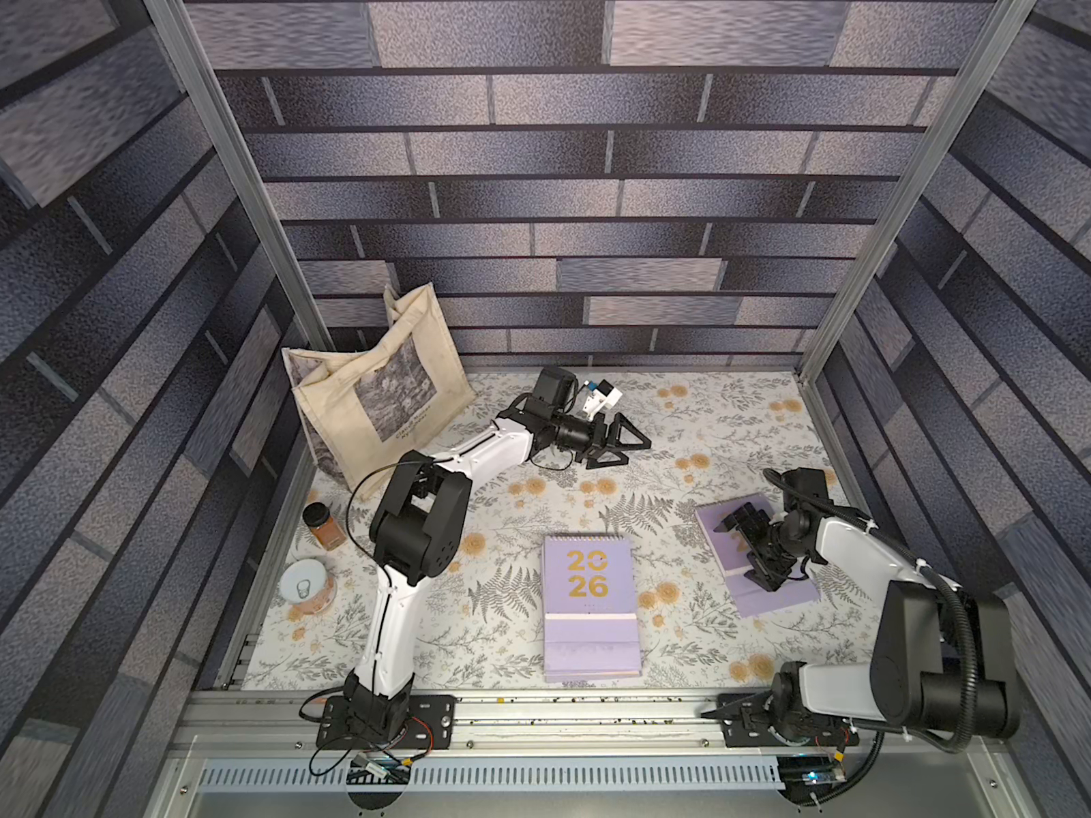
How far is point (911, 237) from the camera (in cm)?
92.0
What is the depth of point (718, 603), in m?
0.873
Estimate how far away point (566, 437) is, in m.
0.832
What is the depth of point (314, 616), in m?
0.858
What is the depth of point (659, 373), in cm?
124.0
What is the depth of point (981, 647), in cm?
43.6
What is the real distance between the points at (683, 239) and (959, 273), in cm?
46.4
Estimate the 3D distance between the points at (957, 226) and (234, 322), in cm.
124.7
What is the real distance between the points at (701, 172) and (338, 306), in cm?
81.2
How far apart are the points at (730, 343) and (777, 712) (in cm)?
81.3
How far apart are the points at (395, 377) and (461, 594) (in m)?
0.428
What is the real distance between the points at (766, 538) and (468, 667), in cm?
52.7
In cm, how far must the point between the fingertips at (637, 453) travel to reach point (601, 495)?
17.4
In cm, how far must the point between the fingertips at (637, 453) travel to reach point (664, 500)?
18.8
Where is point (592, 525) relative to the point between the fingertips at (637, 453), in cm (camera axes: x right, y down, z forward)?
-7.1, 15.0, 9.7
